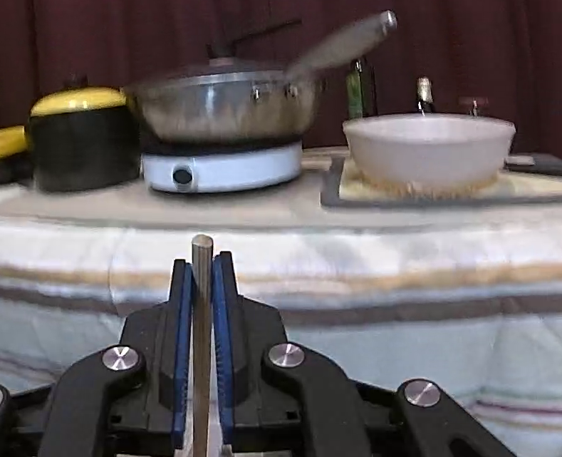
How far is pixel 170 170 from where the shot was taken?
568mm

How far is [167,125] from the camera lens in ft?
1.846

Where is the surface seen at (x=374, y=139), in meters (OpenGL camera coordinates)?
(0.110, 0.100, -0.491)

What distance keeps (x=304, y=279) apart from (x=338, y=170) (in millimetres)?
270

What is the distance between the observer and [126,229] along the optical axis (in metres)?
0.554

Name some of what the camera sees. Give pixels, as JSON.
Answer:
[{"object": "upright chopstick", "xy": [200, 395]}]

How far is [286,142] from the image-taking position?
609mm

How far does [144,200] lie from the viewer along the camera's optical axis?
0.623 metres

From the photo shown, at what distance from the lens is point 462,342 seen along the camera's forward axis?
43.7cm

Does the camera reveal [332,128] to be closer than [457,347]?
No

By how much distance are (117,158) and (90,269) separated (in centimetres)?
26.3

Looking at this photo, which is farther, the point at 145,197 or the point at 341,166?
the point at 341,166

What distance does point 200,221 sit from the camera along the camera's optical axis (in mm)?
546

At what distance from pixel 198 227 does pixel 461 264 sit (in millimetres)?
317

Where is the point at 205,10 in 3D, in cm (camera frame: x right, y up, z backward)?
(-15.9, 48.9, -88.2)

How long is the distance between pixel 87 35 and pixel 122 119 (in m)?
0.426

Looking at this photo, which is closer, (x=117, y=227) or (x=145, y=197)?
(x=117, y=227)

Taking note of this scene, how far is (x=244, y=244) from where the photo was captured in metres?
0.511
